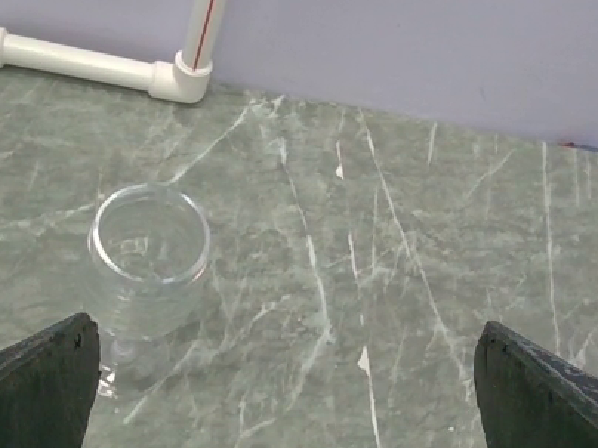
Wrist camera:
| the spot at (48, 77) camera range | 57.8 centimeters. |
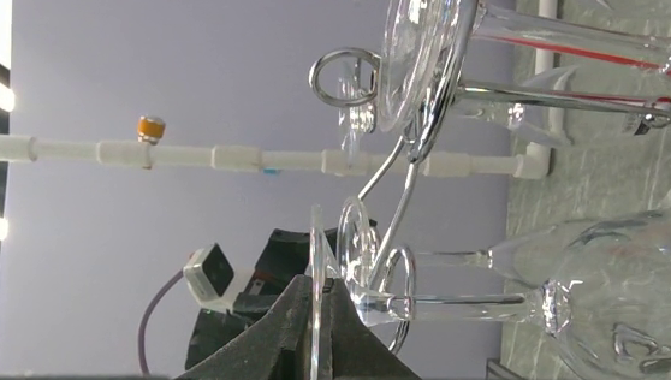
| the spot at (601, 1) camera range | 64.0 centimeters. |
